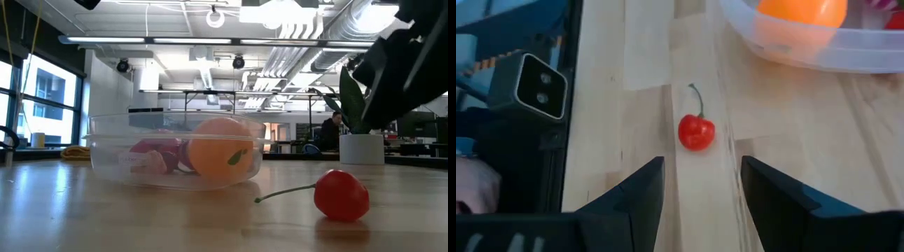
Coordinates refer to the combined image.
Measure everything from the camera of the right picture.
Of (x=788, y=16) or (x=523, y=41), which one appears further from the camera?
(x=523, y=41)

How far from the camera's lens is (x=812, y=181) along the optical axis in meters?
0.15

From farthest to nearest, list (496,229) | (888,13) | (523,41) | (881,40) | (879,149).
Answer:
(523,41) → (888,13) → (879,149) → (881,40) → (496,229)

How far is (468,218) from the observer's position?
0.04 metres

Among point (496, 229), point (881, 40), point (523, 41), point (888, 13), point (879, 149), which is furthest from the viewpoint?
point (523, 41)

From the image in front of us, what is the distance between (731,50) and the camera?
0.19 meters

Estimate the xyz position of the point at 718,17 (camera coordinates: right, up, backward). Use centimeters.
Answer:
(3.0, 9.9, -20.6)

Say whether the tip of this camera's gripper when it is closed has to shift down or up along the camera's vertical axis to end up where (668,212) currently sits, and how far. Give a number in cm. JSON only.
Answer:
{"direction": "down", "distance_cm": 4.2}

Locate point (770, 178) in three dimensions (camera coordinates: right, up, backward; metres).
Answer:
(0.030, -0.018, -0.080)

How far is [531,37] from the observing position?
0.796 ft

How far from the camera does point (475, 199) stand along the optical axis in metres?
0.17

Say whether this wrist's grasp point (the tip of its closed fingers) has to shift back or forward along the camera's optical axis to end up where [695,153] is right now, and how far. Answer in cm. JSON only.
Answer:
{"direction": "forward", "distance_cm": 6.2}

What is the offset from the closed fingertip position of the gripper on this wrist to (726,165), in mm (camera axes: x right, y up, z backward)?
(19, -9, -54)

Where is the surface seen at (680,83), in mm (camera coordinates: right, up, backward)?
(-3, 36, -192)

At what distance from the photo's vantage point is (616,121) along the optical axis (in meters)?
0.19

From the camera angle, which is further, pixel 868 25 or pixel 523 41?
pixel 523 41

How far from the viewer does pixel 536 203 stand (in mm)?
183

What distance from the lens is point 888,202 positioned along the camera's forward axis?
0.449ft

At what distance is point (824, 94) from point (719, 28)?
10.2 centimetres

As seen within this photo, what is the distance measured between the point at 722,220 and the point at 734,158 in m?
0.04

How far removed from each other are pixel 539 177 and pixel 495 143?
6.5 centimetres

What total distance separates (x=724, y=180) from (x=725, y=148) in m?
0.02

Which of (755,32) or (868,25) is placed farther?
(868,25)

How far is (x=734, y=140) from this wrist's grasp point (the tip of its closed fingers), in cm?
6.5

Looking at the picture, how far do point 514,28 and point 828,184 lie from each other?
349mm

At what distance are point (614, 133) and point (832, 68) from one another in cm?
16.5

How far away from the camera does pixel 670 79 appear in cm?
19.6
